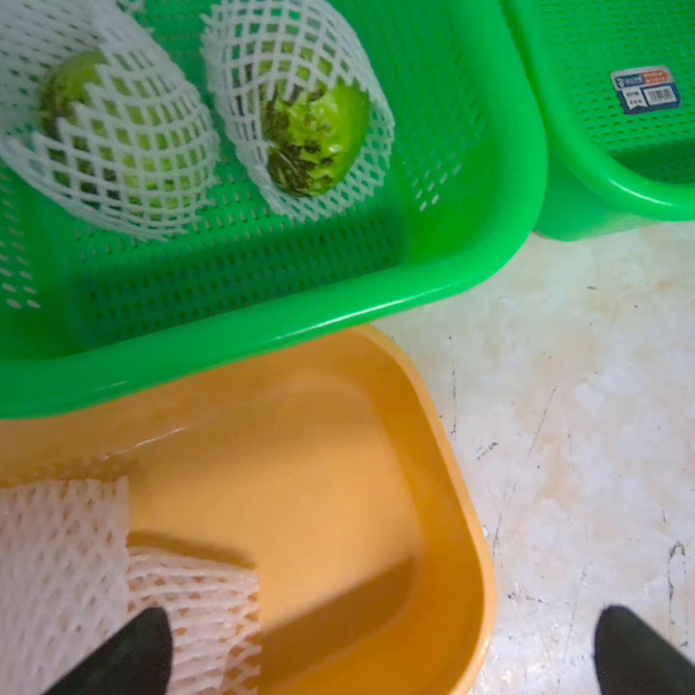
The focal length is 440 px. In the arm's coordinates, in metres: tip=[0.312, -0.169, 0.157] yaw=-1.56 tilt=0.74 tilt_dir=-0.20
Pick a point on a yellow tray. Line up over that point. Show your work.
Yellow tray: at (290, 464)
Spot straight below the gripper: (330, 558)
Gap right in the picture ≈ -0.023 m
Gap up in the picture ≈ 0.046 m
Picture right, in the arm's axes = (cos(yaw), sin(yaw)) = (cos(-1.56), sin(-1.56)) = (0.011, -1.000)
Picture up, in the arm's axes = (-sin(yaw), cos(yaw)) = (1.000, 0.011)
Move = gap right · picture right + gap up · picture up = -0.023 · (0.011, -1.000) + 0.046 · (1.000, 0.011) = (0.046, 0.024) m
Goal = tip + move = (0.312, -0.169) + (0.046, 0.024) = (0.358, -0.145) m
Distance to move = √(0.046² + 0.024²) = 0.052 m
Lined up before the move (within 0.02 m)? 0.052 ≥ 0.02, so no
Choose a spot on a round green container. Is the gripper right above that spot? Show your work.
Round green container: at (0, 310)
Spot straight below the gripper: (330, 558)
Gap right in the picture ≈ -0.148 m
Gap up in the picture ≈ 0.103 m
Picture right, in the arm's axes = (cos(yaw), sin(yaw)) = (cos(-1.56), sin(-1.56)) = (0.011, -1.000)
Picture up, in the arm's axes = (-sin(yaw), cos(yaw)) = (1.000, 0.011)
Move = gap right · picture right + gap up · picture up = -0.148 · (0.011, -1.000) + 0.103 · (1.000, 0.011) = (0.101, 0.149) m
Goal = tip + move = (0.312, -0.169) + (0.101, 0.149) = (0.413, -0.020) m
Distance to move = √(0.101² + 0.149²) = 0.180 m
Lined up (within 0.02 m)? 0.180 ≥ 0.02, so no
